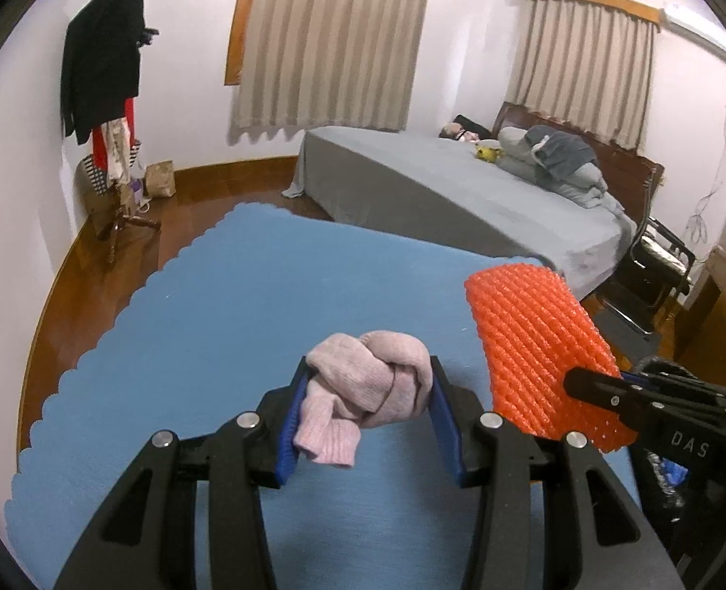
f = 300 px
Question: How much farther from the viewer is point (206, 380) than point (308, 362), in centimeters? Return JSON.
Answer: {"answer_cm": 12.3}

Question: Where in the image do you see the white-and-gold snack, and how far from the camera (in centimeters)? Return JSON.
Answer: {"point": null, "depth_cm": null}

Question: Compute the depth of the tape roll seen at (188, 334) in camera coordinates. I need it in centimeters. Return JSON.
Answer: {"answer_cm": null}

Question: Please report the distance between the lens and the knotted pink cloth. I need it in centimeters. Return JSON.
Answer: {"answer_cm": 9.5}

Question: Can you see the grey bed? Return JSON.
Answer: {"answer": true}

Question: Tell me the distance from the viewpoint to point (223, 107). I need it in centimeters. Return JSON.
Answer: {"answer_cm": 171.9}

